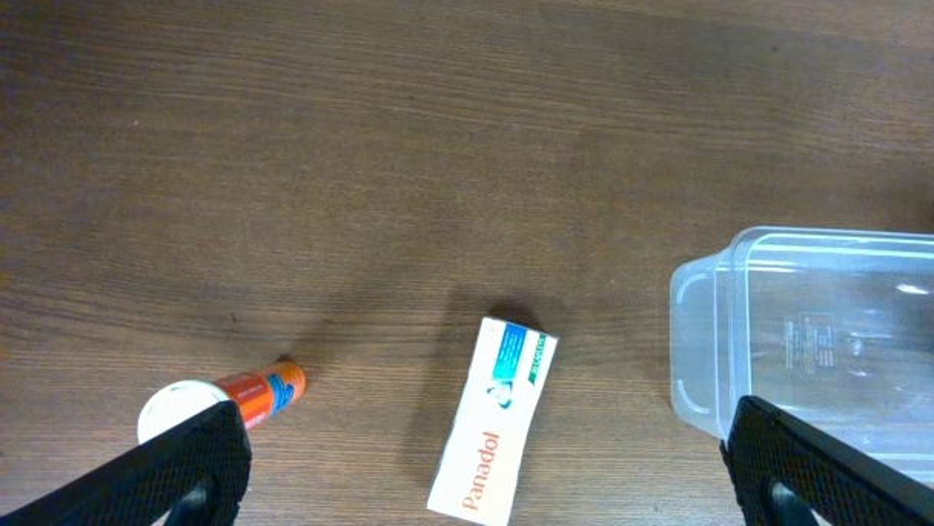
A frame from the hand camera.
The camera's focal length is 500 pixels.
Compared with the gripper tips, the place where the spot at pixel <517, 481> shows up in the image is lower.
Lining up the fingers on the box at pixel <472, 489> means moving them 1.2 cm to the left and 19.0 cm down.
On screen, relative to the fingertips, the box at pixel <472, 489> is lower.
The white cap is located 15.3 cm from the end effector's fingertips.
